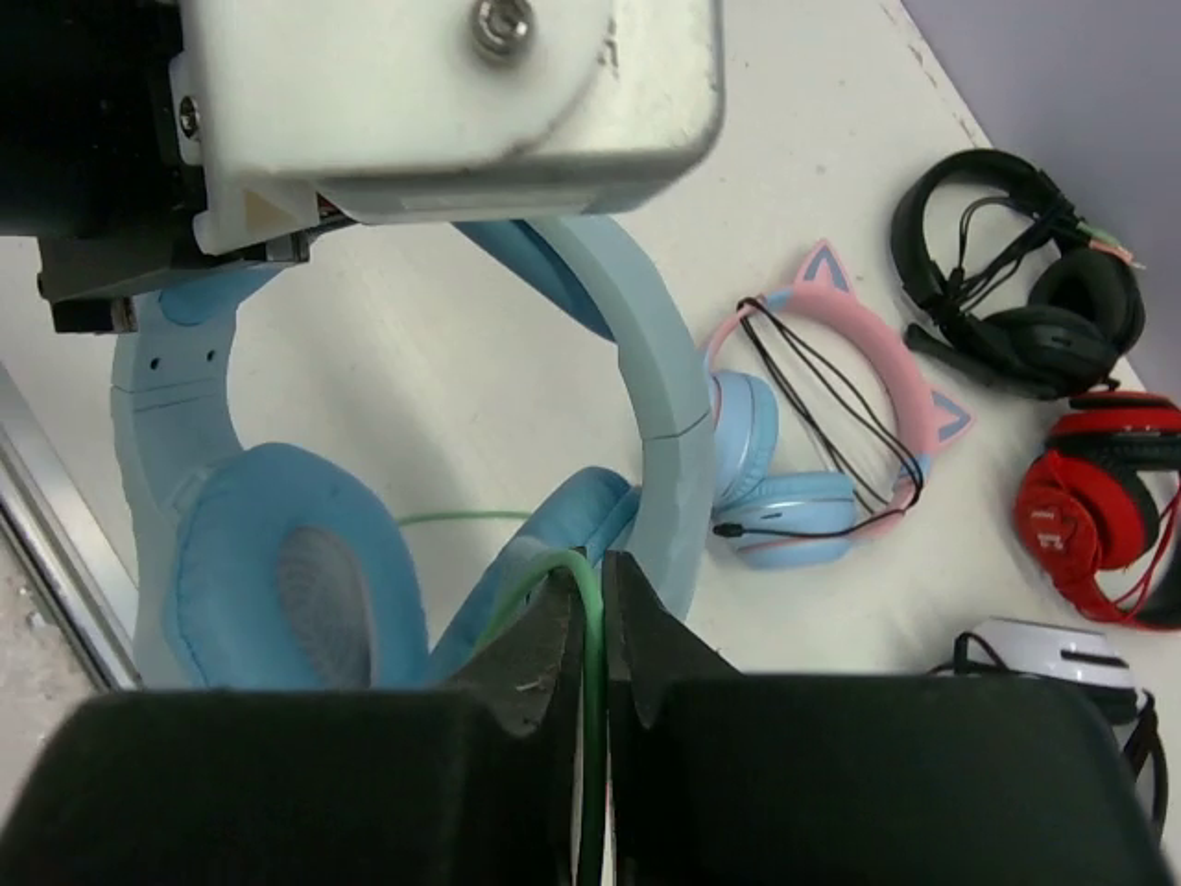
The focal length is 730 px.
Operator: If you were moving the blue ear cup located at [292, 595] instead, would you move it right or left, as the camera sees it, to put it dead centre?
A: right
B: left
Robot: A
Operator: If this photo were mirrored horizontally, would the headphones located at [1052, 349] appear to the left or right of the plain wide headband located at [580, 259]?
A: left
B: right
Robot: A
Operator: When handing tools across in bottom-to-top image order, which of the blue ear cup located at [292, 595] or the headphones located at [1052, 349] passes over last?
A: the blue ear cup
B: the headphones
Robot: B
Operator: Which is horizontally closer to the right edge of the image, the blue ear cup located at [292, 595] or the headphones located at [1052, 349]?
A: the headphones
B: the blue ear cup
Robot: A
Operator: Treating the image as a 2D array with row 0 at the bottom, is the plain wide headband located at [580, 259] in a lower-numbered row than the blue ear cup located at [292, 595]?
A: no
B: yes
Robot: A
